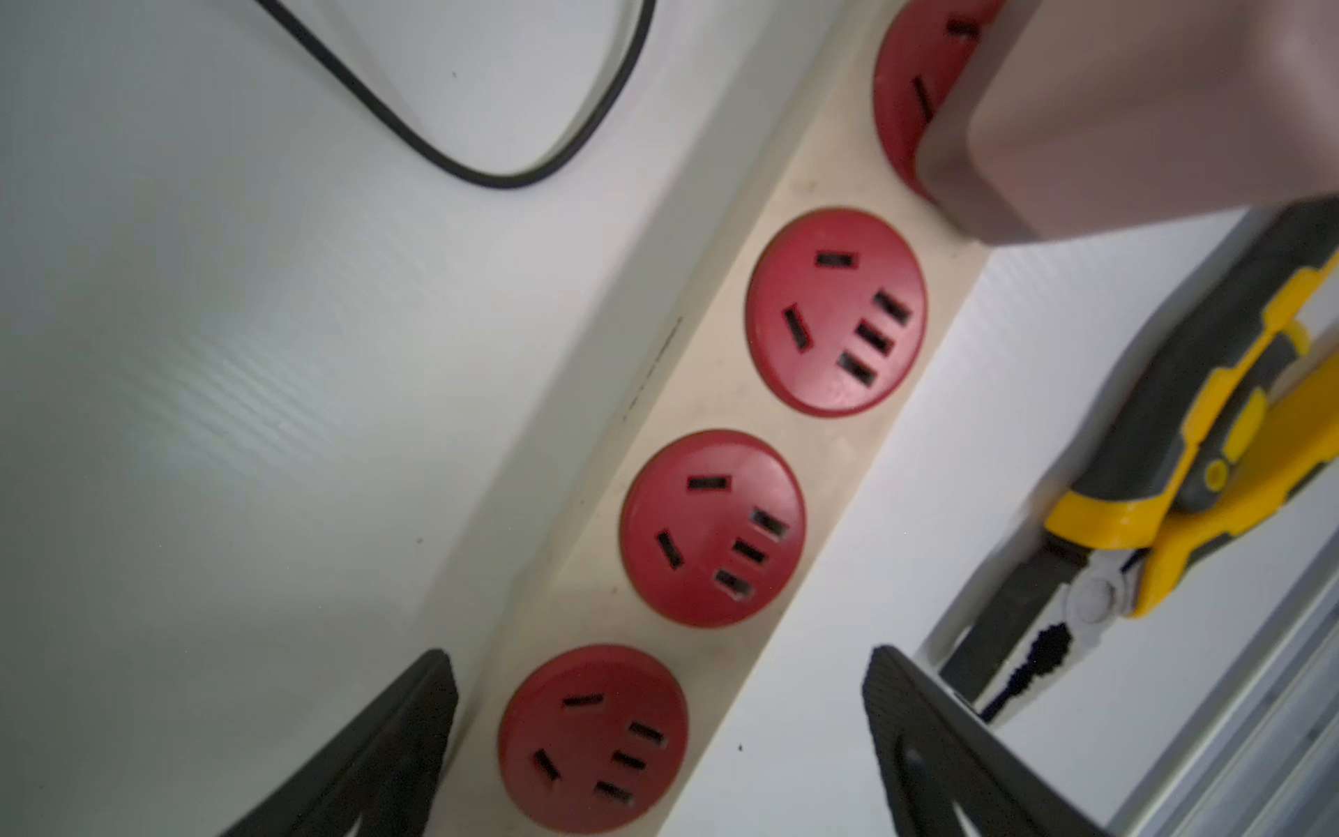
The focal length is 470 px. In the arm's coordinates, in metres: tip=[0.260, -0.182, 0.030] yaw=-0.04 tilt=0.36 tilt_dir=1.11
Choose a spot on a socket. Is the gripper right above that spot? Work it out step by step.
Socket: pixel (713, 510)
Going straight down, the gripper lands at: (662, 673)
Offset right in the picture ≈ 0.008 m
Offset up in the picture ≈ 0.034 m
Picture right, in the arm's axes = (cos(yaw), sin(yaw)) = (cos(-0.04), sin(-0.04)) = (0.999, -0.040)
Picture up, in the arm's axes = (-sin(yaw), cos(yaw)) = (0.040, 0.999)
Move = offset right · picture right + offset up · picture up = 0.008 · (0.999, -0.040) + 0.034 · (0.040, 0.999) = (0.009, 0.034) m
Target = tip + move = (0.260, -0.182) + (0.009, 0.034) = (0.269, -0.148) m
Distance to move = √(0.009² + 0.034²) = 0.035 m
Lined up (within 0.02 m)? 0.035 ≥ 0.02, so no
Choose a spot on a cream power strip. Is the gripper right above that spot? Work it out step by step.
Cream power strip: pixel (621, 660)
Going straight down, the gripper lands at: (662, 673)
Offset right in the picture ≈ -0.009 m
Offset up in the picture ≈ 0.009 m
Picture right, in the arm's axes = (cos(yaw), sin(yaw)) = (cos(-0.04), sin(-0.04)) = (0.999, -0.040)
Picture up, in the arm's axes = (-sin(yaw), cos(yaw)) = (0.040, 0.999)
Move = offset right · picture right + offset up · picture up = -0.009 · (0.999, -0.040) + 0.009 · (0.040, 0.999) = (-0.009, 0.009) m
Target = tip + move = (0.260, -0.182) + (-0.009, 0.009) = (0.251, -0.173) m
Distance to move = √((-0.009)² + 0.009²) = 0.013 m
Lined up (within 0.02 m)? 0.013 < 0.02, so yes
